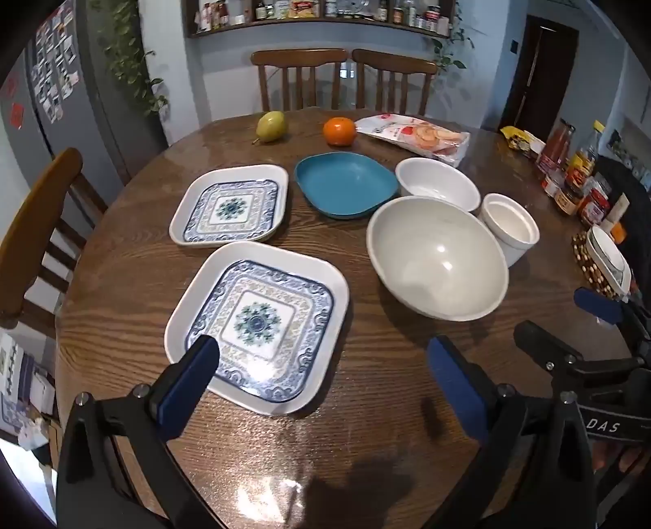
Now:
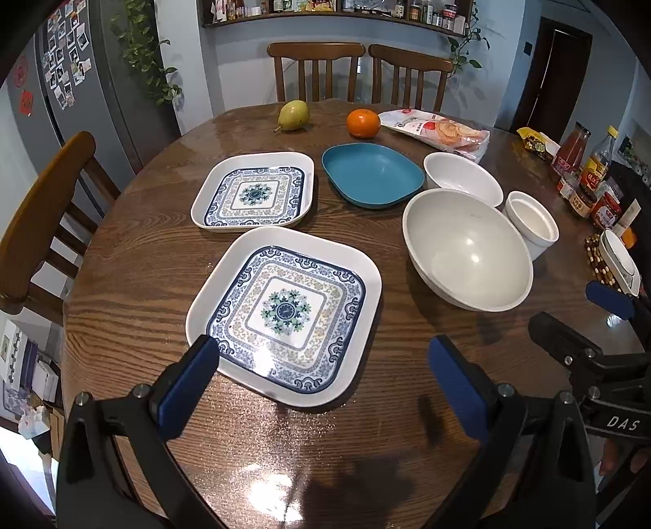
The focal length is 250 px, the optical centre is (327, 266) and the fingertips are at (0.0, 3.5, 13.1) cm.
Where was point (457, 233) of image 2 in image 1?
[429, 240]
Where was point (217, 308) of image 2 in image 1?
[194, 322]
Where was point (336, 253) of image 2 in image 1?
[305, 266]
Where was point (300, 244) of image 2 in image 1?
[271, 258]
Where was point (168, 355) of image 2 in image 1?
[151, 366]
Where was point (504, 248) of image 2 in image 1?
[478, 254]
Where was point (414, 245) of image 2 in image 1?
[379, 255]
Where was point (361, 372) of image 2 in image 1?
[329, 382]
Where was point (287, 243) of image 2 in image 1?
[259, 257]
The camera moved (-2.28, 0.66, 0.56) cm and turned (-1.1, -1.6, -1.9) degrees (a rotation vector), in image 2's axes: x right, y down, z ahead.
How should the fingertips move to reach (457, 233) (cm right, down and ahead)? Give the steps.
Match in image 1: (429, 240)
Lens distortion: too large to triangulate
Estimated depth: about 24.7 cm
Right of the camera: about 14.4 cm
Down from the camera: about -3.7 cm
Offset = (right, down, depth) - fingertips = (14.4, -3.7, 24.7) - (0.0, 3.5, 13.1) = (14.4, -7.2, 11.6) cm
If I closed now, would that point be between the fingertips? no
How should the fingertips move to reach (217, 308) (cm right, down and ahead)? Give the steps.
Match in image 1: (194, 322)
Lens distortion: too large to triangulate
Estimated depth: about 21.0 cm
Right of the camera: about -10.0 cm
Down from the camera: about 3.8 cm
Offset = (right, down, depth) - fingertips = (-10.0, 3.8, 21.0) - (0.0, 3.5, 13.1) = (-10.0, 0.3, 7.9) cm
If I closed now, would that point be between the fingertips? no
